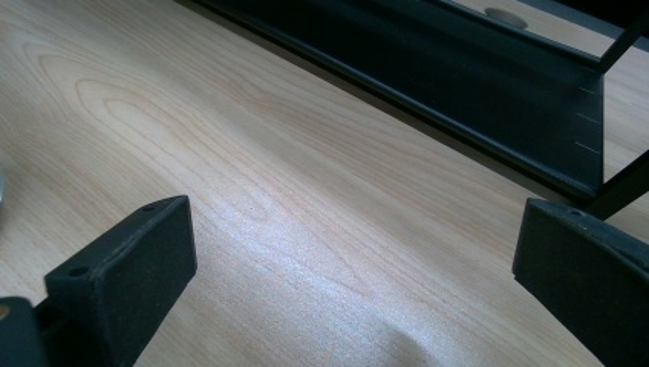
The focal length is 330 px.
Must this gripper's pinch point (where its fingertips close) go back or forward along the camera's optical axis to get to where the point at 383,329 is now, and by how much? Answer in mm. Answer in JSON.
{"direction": "forward", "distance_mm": 47}

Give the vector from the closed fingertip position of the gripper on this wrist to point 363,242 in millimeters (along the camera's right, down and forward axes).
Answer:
(14, 27, 77)

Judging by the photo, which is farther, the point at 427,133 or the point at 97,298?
the point at 427,133

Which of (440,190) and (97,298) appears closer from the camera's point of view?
(97,298)

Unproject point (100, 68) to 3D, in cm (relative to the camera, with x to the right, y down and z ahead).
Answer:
(-17.0, -8.8, 25.2)

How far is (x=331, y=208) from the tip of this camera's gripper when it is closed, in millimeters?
89

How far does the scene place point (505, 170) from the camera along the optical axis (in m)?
0.245

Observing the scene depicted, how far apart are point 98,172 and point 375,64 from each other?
21.7cm

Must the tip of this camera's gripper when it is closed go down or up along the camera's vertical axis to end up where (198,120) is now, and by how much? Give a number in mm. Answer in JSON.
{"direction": "up", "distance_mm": 51}

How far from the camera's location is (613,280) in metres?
0.066

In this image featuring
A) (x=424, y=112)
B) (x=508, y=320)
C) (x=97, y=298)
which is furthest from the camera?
(x=424, y=112)

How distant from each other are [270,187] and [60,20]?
0.249 meters

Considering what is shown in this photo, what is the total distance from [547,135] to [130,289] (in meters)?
0.289

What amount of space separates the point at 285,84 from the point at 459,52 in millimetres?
179

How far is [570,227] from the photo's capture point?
0.076 meters

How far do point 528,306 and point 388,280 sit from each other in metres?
0.078

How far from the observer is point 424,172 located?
0.232m

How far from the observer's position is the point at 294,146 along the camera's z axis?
230 mm

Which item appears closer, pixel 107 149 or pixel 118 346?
pixel 118 346

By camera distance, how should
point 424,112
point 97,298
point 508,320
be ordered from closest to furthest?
point 97,298, point 508,320, point 424,112

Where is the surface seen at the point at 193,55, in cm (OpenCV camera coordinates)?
(-11.0, -10.8, 28.0)

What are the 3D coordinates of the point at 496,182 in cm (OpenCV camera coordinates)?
(12.3, -0.1, 23.6)

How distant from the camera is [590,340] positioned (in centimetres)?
7.3

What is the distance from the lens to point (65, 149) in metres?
0.198

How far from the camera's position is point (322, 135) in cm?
24.1

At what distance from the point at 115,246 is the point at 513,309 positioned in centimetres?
18.8

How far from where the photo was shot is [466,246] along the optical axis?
0.648 ft
